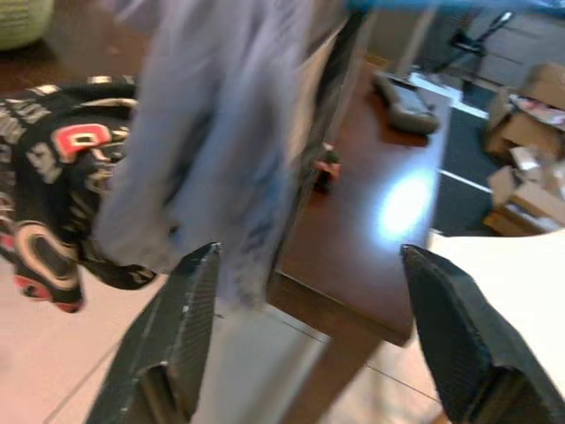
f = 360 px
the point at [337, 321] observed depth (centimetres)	30.4
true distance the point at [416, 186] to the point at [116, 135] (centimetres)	37.0
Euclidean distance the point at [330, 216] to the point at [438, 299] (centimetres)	29.9
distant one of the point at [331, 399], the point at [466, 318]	point at [331, 399]
